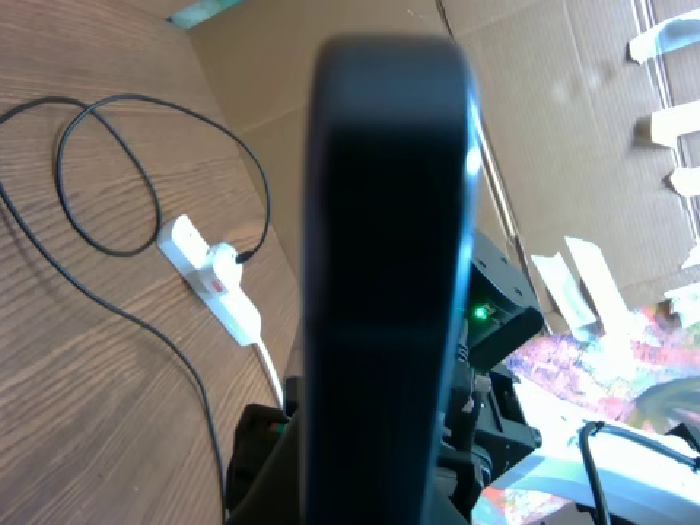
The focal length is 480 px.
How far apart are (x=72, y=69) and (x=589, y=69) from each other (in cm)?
79.3

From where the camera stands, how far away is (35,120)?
438 millimetres

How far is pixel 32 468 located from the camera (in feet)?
1.061

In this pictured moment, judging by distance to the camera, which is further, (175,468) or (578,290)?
(578,290)

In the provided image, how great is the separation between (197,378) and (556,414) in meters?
0.389

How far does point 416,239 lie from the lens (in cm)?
4.4

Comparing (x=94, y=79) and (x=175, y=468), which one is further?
(x=94, y=79)

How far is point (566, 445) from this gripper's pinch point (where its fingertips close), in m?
0.267

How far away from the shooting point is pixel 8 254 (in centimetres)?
36.3

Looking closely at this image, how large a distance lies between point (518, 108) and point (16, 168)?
0.766m

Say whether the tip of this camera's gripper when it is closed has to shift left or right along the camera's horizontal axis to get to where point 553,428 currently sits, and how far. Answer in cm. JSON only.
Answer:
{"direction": "right", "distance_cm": 13.4}

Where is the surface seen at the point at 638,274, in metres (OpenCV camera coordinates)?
(0.551, 0.024, 0.924)

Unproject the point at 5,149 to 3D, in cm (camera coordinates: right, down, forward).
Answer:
(-29.8, -9.8, 39.4)

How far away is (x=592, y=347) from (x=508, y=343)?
2.792 feet

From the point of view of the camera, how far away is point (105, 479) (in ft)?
1.241

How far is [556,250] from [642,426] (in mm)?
451

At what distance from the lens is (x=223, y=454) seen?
0.543 metres

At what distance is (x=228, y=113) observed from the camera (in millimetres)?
908

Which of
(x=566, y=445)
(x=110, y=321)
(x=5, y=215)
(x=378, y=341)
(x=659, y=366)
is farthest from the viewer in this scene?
(x=659, y=366)

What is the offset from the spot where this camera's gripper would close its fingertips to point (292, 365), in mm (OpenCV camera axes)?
(-96, 145, 727)

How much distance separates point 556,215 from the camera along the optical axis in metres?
0.903

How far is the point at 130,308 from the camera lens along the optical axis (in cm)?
47.8

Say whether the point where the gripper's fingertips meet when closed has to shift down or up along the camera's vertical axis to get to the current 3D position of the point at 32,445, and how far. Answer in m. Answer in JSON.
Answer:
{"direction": "down", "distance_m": 0.098}

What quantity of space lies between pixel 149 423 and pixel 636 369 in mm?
951

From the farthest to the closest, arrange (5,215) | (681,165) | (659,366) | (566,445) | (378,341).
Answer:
(659,366) > (681,165) > (5,215) > (566,445) > (378,341)

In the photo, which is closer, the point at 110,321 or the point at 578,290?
the point at 110,321

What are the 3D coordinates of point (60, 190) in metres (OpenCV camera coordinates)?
(-0.275, -0.069, 0.437)
